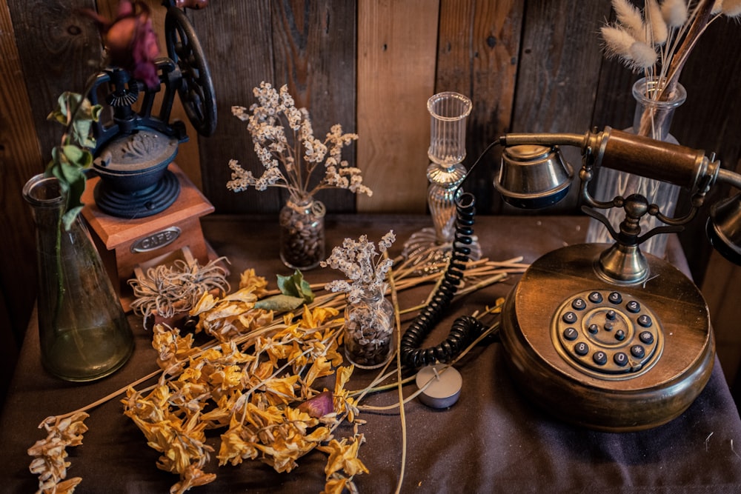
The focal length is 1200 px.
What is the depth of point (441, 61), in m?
1.15
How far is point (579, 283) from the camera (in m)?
1.03
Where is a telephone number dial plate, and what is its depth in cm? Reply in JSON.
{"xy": [607, 334], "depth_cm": 98.7}
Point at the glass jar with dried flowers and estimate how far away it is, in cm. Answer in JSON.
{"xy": [295, 169], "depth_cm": 112.4}
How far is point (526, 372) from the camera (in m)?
0.99
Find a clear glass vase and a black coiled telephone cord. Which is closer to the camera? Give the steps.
Clear glass vase: at (73, 295), depth ≈ 99.6 cm
Black coiled telephone cord: at (444, 298), depth ≈ 110.1 cm
Comparison: 99.6 < 110.1
Closer: clear glass vase
